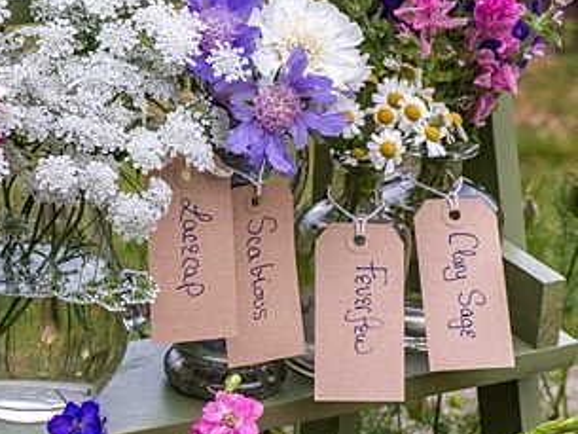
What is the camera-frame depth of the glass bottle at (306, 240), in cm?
315.5
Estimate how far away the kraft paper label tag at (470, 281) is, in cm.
315.9
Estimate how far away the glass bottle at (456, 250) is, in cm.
316.3
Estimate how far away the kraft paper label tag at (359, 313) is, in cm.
314.2
